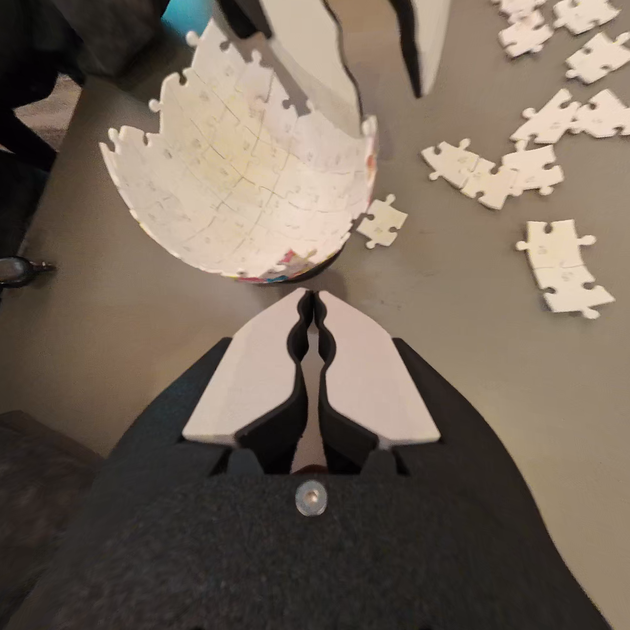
Relative to the camera, the point at (93, 22) is deeper than the point at (510, 231) by 71 mm.
The photo places the point at (88, 353) at a depth of 232 mm.
The distance between the lens and the point at (404, 455) is 60 mm.
The offset in depth of the point at (102, 391) relative to the point at (559, 183) is 52 mm.
The range from the camera to the point at (573, 71) is 176 mm.
As the crow flies, the point at (102, 391) to the point at (93, 22) is 331 mm.
